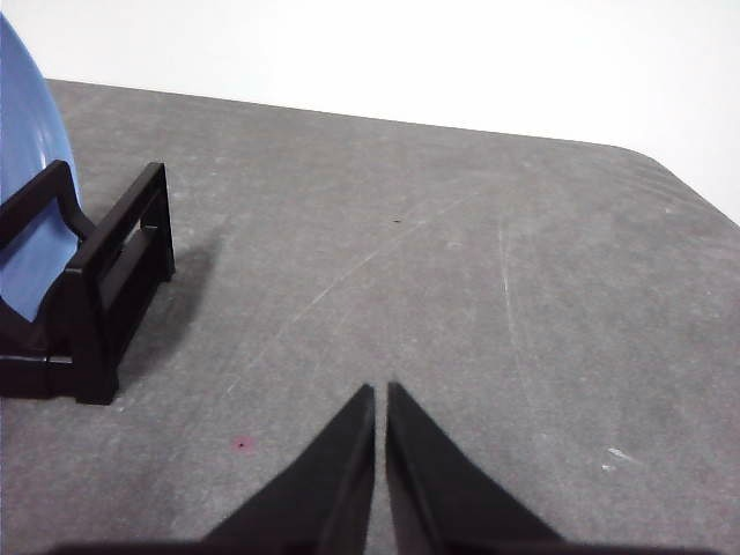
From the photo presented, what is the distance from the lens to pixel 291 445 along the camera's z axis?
251mm

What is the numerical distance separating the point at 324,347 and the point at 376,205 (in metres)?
0.206

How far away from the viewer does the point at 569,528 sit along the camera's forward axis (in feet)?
0.768

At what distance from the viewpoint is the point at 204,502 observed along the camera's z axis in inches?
8.69

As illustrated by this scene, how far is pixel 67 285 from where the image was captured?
0.709 ft

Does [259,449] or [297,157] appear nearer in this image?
[259,449]

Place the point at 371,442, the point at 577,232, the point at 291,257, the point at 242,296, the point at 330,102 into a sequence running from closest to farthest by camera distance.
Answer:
the point at 371,442 < the point at 242,296 < the point at 291,257 < the point at 577,232 < the point at 330,102

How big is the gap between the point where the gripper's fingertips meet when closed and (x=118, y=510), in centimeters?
15.4

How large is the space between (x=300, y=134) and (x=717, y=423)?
0.491 meters

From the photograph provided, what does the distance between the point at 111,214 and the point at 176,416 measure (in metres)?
0.104

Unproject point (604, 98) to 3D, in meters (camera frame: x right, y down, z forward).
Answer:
(0.305, -0.240, 0.710)

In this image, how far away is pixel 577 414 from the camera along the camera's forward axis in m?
0.294

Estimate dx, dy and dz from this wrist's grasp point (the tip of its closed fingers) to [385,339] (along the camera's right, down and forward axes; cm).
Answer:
(0.3, 1.0, 20.2)

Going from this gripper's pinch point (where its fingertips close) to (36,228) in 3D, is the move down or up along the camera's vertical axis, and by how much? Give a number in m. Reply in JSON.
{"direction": "up", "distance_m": 0.055}

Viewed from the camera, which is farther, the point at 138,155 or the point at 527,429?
the point at 138,155

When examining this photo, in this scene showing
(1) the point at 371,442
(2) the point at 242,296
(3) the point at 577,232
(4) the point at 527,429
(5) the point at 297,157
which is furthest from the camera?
(5) the point at 297,157

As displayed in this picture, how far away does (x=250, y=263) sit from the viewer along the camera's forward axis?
0.375 metres

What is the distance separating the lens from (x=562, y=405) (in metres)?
0.299

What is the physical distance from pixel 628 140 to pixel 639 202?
21.0 centimetres

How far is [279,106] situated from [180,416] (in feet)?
1.722

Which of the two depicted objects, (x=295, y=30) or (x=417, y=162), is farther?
(x=295, y=30)

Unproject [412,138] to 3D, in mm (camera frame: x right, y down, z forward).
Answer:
(42, -175, 661)

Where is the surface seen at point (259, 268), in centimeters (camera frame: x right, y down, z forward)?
(-8.5, -0.5, 37.1)

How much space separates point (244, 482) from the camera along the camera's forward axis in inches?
9.10

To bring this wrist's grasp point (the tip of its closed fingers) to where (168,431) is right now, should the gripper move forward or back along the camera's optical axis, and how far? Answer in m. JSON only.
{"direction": "forward", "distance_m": 0.124}

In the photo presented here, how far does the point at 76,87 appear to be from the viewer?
2.096 feet

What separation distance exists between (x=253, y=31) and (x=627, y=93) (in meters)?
0.495
